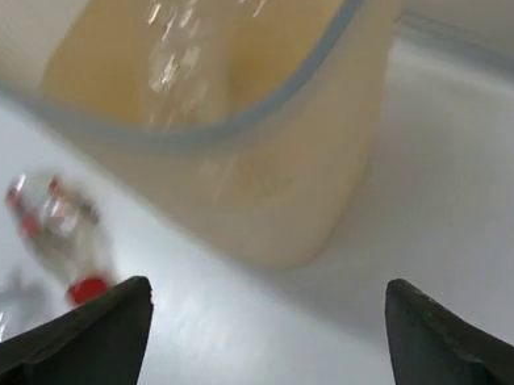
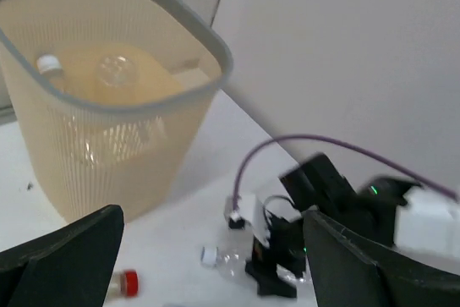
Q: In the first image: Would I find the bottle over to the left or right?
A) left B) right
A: A
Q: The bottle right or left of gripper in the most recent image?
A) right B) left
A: B
